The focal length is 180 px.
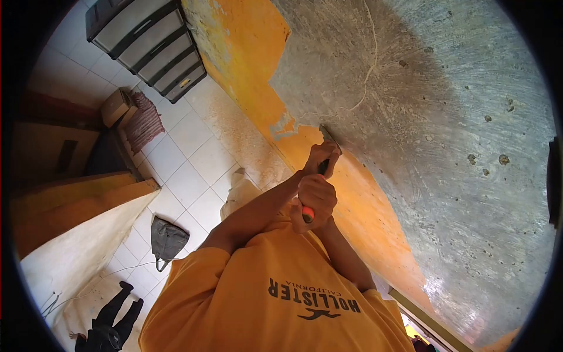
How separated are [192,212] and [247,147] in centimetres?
72.4

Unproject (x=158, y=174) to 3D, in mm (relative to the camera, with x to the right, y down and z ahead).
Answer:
(-1102, -69, 1283)

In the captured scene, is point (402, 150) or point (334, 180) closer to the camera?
point (402, 150)

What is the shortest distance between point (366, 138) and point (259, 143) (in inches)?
44.94

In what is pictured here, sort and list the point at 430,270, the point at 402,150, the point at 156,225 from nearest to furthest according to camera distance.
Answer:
1. the point at 402,150
2. the point at 430,270
3. the point at 156,225

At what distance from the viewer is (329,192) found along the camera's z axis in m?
0.32

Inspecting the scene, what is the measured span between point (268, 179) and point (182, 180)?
73.9 centimetres

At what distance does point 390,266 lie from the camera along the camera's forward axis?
951 millimetres

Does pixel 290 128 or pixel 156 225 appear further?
pixel 156 225

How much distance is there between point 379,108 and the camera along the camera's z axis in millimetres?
279

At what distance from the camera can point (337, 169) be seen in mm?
692

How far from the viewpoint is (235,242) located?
1.104 feet

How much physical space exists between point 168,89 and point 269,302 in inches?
55.81

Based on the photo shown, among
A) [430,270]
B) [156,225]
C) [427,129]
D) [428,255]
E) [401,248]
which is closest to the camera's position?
[427,129]

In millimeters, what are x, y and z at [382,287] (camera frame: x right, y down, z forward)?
(1426, 1546, 2060)

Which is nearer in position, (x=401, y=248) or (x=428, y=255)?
(x=428, y=255)

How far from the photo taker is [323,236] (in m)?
0.37

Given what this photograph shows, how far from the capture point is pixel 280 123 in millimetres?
836

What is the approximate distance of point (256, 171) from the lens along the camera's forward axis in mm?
1448

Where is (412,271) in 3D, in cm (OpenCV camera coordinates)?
(64.7, 45.3, 67.2)

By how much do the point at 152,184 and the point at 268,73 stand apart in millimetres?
1277

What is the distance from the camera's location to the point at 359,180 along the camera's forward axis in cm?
58.6

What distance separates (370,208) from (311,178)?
1.514 feet
